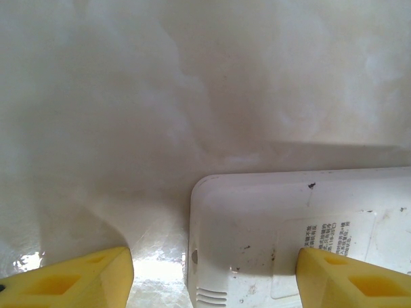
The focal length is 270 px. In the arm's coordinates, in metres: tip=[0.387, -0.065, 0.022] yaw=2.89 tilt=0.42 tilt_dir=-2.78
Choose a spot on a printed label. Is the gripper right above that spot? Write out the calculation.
Printed label: at (329, 238)
Going straight down, the gripper lands at: (214, 259)
Error right in the picture ~ 0.039 m
Error up in the picture ~ 0.007 m
Picture right, in the arm's axes = (cos(yaw), sin(yaw)) = (cos(2.89), sin(2.89)) = (-0.969, 0.249)
Picture up, in the arm's axes = (-sin(yaw), cos(yaw)) = (-0.249, -0.969)
Move = error right * picture right + error up * picture up = 0.039 * (-0.969, 0.249) + 0.007 * (-0.249, -0.969) = (-0.040, 0.003) m
Target = tip + move = (0.387, -0.065) + (-0.040, 0.003) = (0.347, -0.062) m
Length of the move = sqrt((-0.040)**2 + 0.003**2) = 0.040 m
Lined up (within 0.02 m)? 0.040 >= 0.02, so no
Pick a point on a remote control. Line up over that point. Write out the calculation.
Remote control: at (271, 229)
Going straight down, the gripper lands at: (214, 259)
Error right in the picture ~ 0.016 m
Error up in the picture ~ 0.013 m
Picture right, in the arm's axes = (cos(yaw), sin(yaw)) = (cos(2.89), sin(2.89)) = (-0.969, 0.249)
Picture up, in the arm's axes = (-sin(yaw), cos(yaw)) = (-0.249, -0.969)
Move = error right * picture right + error up * picture up = 0.016 * (-0.969, 0.249) + 0.013 * (-0.249, -0.969) = (-0.019, -0.009) m
Target = tip + move = (0.387, -0.065) + (-0.019, -0.009) = (0.368, -0.074) m
Length of the move = sqrt((-0.019)**2 + (-0.009)**2) = 0.021 m
Lined up already (within 0.02 m)? 0.021 >= 0.02, so no
